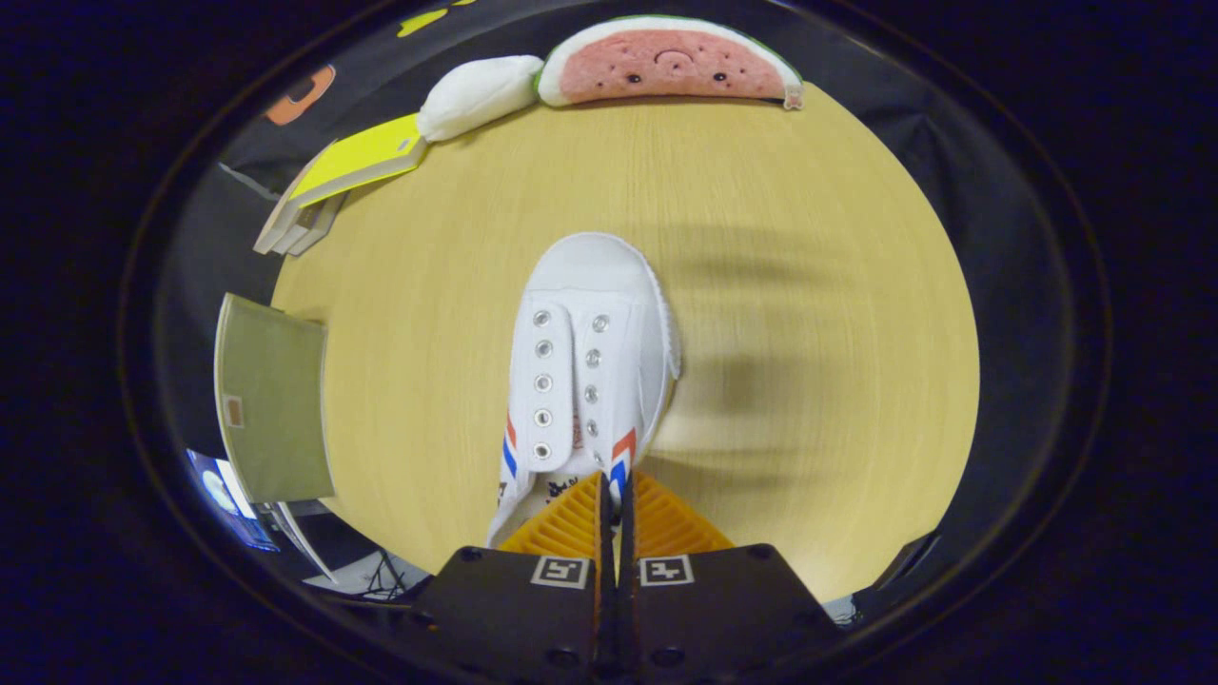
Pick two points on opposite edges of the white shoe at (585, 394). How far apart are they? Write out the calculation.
Physical span ≈ 7.5 cm
Edge pixels: (510, 385), (666, 405)
Apparent span = √((666 − 510)² + (405 − 385)²) = 157 px
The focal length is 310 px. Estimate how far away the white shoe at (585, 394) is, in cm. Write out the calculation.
Distance = focal length × physical span / apparent span = 310 × 7.5 / 157 = 14.8 cm
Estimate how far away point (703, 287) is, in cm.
16.6
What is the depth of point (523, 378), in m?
0.139
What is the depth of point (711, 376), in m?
0.158
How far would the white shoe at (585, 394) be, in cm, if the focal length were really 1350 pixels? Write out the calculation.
Distance = focal length × physical span / apparent span = 1350 × 7.5 / 157 = 64.5 cm
